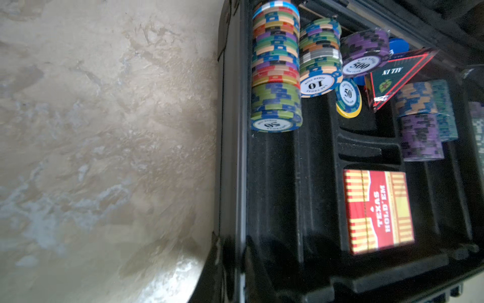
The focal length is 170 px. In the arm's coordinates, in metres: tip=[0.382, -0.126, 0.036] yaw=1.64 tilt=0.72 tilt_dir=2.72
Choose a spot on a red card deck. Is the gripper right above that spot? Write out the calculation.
Red card deck: pixel (377, 209)
Going straight down, the gripper lands at: (234, 243)
Offset right in the image ~ 0.136 m
Offset up in the image ~ 0.007 m
Image right, in the arm's axes = (cos(yaw), sin(yaw)) = (cos(1.64), sin(1.64)) = (-0.069, 0.998)
Image up, in the arm's axes = (-sin(yaw), cos(yaw)) = (-0.998, -0.069)
Move = offset right * image right + offset up * image up = 0.136 * (-0.069, 0.998) + 0.007 * (-0.998, -0.069) = (-0.016, 0.135) m
Goal = tip + move = (0.382, -0.126) + (-0.016, 0.135) = (0.366, 0.009) m
Distance to move = sqrt((-0.016)**2 + 0.135**2) = 0.136 m
Lined up (within 0.02 m)? 0.136 >= 0.02, so no
